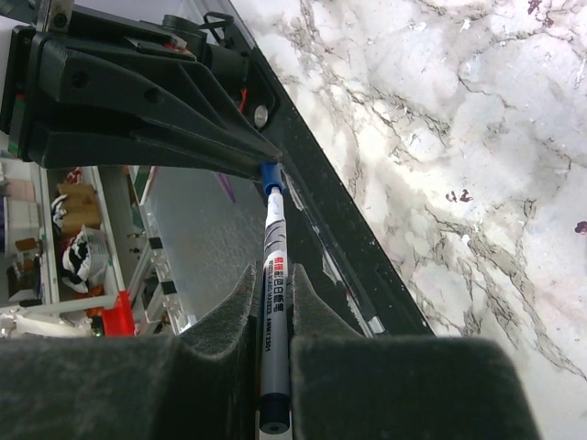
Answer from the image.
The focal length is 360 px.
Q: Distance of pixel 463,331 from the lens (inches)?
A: 11.4in or so.
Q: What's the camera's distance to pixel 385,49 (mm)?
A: The camera is 333mm from pixel 385,49.
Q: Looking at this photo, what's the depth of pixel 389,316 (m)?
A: About 0.346m.
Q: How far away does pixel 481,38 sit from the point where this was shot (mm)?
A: Looks like 266mm.
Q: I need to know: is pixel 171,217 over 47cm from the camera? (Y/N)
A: Y
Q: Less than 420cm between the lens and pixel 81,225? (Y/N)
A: Y
